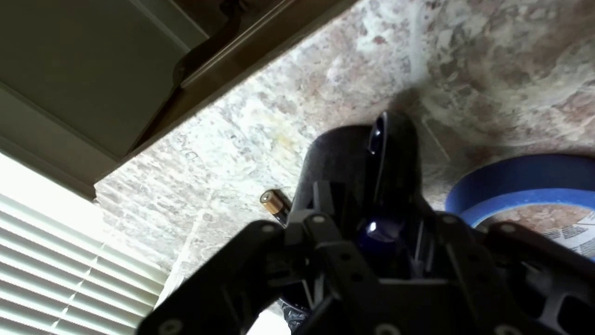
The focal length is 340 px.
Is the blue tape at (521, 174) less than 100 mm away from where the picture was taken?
No
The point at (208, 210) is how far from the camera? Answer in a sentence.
Its depth is about 341 mm.
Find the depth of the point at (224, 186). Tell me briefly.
Approximately 302 mm.
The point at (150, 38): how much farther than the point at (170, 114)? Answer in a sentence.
It's 236 mm farther away.
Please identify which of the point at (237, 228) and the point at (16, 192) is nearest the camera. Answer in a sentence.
The point at (237, 228) is closest.
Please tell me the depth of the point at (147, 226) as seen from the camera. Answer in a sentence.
It's about 405 mm away.
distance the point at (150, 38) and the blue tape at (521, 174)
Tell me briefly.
Around 752 mm.
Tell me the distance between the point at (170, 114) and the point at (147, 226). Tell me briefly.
About 174 mm.
